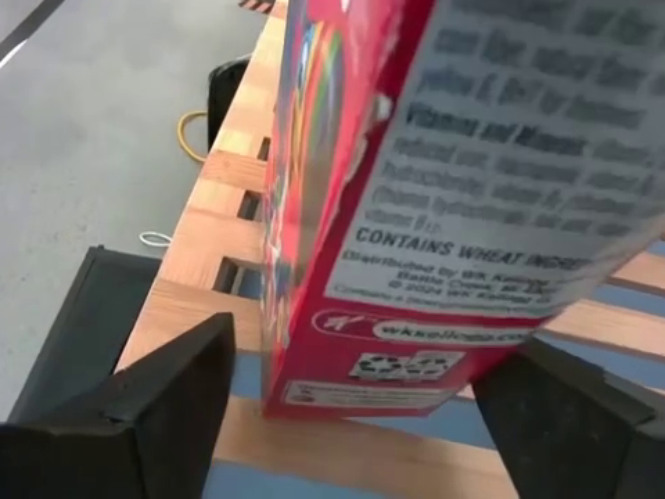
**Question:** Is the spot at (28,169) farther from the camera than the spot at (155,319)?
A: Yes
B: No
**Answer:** A

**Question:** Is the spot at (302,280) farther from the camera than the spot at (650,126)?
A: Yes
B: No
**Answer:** A

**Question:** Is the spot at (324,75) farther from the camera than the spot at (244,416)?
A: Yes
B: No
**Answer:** B

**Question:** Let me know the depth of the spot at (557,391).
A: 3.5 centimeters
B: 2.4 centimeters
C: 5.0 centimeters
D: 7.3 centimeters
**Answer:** D

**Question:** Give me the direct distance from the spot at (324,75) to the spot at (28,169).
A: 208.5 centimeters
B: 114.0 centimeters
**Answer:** B

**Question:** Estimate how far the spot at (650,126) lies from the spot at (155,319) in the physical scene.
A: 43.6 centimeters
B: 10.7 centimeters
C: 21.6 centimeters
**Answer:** B

